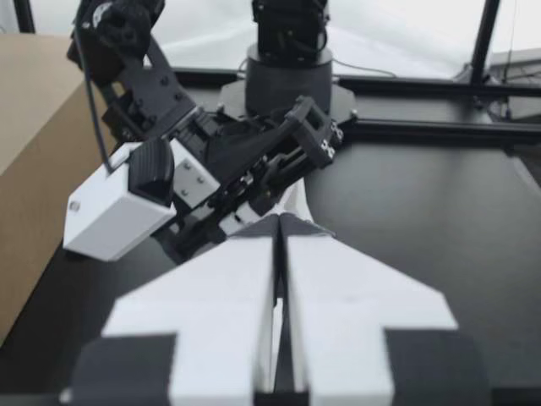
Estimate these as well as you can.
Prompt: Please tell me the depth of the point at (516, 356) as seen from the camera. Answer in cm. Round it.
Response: 44

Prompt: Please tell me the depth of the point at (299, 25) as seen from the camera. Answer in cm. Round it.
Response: 65

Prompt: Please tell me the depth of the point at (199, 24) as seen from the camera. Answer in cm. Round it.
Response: 103

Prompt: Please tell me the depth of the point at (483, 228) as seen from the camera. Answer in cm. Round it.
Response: 59

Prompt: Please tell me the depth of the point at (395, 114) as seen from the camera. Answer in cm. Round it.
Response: 81

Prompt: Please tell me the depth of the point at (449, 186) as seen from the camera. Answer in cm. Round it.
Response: 66

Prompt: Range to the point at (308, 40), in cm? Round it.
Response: 68

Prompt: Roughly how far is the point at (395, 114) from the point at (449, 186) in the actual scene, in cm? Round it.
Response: 19

